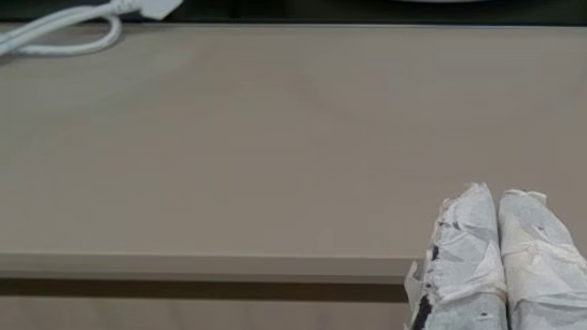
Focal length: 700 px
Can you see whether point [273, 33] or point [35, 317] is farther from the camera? point [273, 33]
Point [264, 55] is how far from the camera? roughly 56.0 centimetres
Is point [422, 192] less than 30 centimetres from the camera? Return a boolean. false
